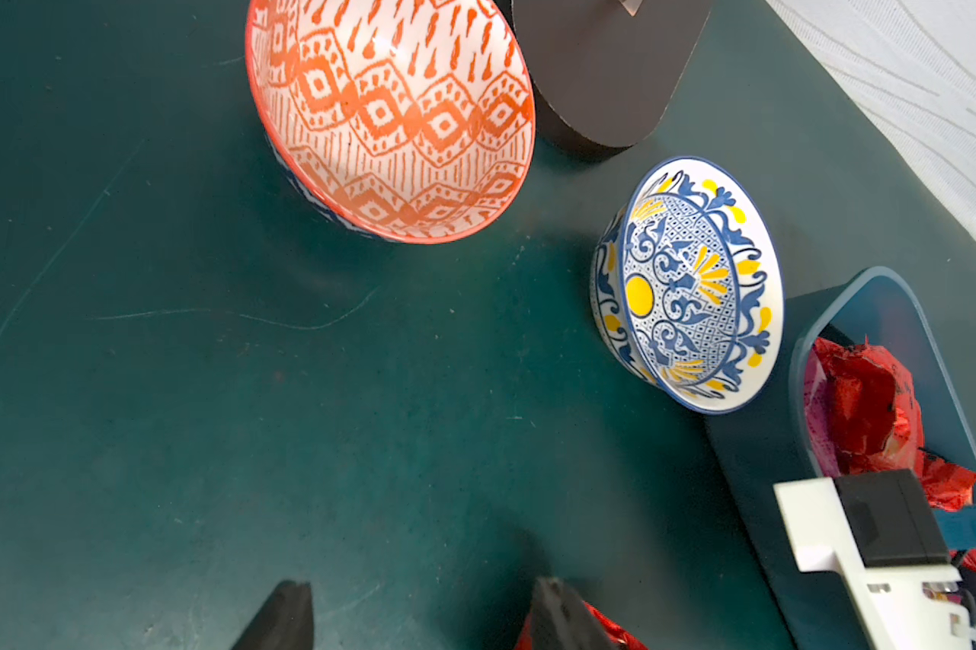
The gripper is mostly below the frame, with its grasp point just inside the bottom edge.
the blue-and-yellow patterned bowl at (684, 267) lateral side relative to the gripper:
Right
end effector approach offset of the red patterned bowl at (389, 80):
18.5cm
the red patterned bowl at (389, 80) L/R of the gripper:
Left
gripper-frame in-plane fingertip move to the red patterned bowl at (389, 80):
Left: 1.7cm, then up: 7.7cm
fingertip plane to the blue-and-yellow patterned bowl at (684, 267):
20.4cm
